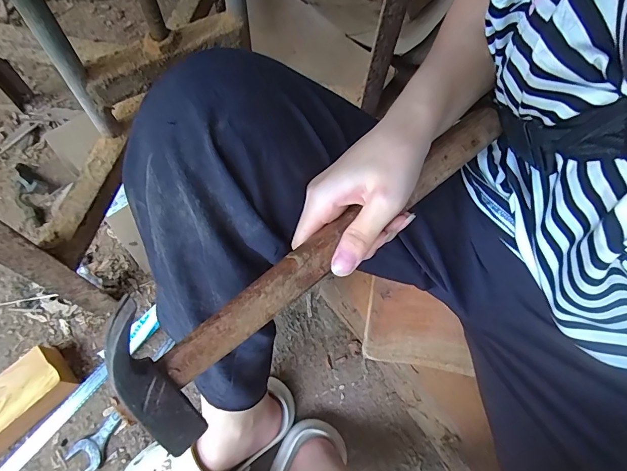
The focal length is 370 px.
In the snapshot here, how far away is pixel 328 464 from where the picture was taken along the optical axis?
433 mm

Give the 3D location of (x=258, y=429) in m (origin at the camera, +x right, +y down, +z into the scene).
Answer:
(-0.067, 0.235, 0.449)

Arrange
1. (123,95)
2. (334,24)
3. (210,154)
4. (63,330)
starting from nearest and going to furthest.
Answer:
(210,154) → (123,95) → (63,330) → (334,24)

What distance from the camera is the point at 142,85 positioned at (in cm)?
45.9

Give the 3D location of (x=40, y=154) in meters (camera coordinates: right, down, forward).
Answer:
(-0.513, -0.152, 0.686)

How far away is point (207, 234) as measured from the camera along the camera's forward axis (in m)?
0.261

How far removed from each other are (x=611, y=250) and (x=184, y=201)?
0.261 m

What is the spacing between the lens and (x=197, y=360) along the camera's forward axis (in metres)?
0.209

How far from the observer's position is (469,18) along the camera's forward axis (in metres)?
0.316

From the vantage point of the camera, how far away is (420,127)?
0.257 metres

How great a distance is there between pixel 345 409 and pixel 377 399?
0.050 meters

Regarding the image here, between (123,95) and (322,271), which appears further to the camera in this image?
(123,95)

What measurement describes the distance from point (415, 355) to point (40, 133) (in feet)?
2.529

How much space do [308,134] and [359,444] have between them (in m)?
0.447

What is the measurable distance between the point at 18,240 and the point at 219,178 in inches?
10.16

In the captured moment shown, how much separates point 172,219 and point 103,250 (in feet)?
1.423

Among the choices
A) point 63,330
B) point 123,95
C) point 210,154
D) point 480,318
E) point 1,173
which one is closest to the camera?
point 210,154

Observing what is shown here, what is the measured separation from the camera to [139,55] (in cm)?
43.9

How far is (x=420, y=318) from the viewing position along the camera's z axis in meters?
0.511

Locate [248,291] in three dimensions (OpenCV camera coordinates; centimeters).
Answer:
(-4.0, 3.5, 22.9)

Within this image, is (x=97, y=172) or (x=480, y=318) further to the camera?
(x=97, y=172)

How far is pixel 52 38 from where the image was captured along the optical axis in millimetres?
360

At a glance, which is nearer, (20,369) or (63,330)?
(20,369)
